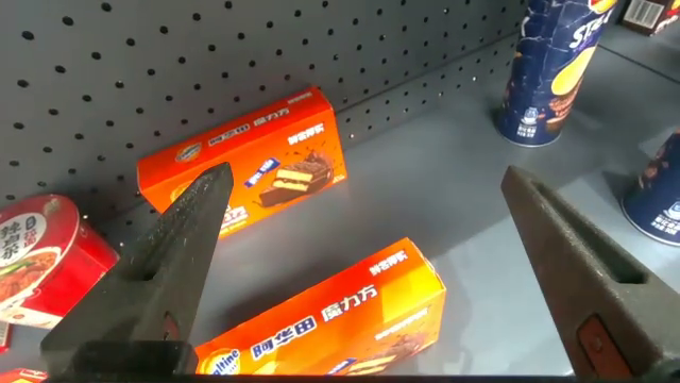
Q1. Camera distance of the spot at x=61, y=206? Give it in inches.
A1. 10.7 in

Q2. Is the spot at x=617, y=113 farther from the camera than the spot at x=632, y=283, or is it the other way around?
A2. the spot at x=617, y=113

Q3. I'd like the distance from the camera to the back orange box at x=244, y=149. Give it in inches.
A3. 11.7 in

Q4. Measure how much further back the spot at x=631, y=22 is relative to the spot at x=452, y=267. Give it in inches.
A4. 5.9 in

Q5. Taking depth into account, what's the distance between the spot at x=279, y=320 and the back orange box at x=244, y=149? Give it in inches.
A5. 6.3 in

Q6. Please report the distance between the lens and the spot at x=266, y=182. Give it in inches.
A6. 13.2 in

